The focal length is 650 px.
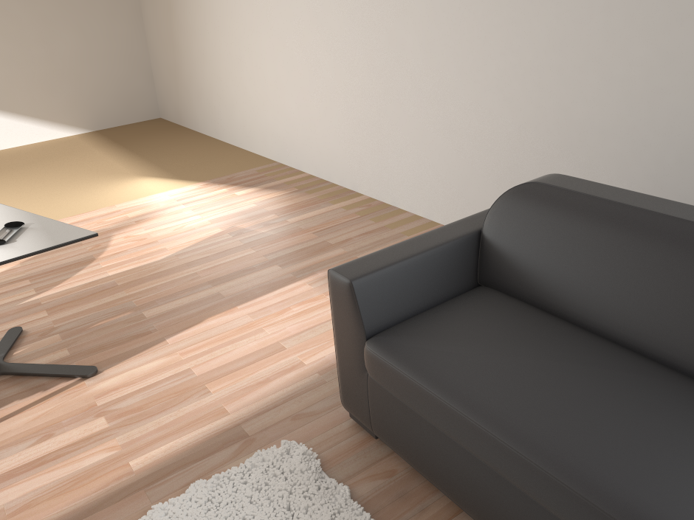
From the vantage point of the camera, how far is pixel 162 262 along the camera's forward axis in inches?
163

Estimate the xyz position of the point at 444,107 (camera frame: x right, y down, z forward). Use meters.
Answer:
(0.60, -0.94, 3.92)

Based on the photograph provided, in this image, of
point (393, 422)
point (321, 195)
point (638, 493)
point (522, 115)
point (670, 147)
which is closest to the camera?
point (638, 493)

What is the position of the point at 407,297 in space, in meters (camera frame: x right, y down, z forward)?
(0.22, 0.13, 2.37)

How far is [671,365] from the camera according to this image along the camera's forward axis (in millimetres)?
1940

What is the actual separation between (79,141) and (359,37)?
14.9 ft

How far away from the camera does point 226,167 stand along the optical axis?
5998mm

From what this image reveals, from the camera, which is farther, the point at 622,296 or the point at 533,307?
the point at 533,307

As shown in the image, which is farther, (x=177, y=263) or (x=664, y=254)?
(x=177, y=263)

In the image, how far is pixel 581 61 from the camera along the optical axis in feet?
9.98

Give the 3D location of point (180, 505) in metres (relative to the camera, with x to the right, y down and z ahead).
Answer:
(-0.55, 0.80, 2.25)

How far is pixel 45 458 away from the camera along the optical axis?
8.40ft

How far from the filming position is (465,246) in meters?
2.51

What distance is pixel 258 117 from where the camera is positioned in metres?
6.05

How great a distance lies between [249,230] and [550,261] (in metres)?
2.63

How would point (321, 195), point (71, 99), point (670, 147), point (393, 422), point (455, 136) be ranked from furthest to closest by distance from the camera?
point (71, 99), point (321, 195), point (455, 136), point (670, 147), point (393, 422)

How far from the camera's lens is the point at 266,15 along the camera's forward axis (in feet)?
17.5

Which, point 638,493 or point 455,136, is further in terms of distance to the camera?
point 455,136

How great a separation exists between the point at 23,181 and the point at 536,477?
582 cm

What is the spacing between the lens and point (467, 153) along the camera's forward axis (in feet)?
12.8

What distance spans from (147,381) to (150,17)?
239 inches

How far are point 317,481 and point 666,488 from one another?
3.70 ft

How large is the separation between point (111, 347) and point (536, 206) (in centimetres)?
214
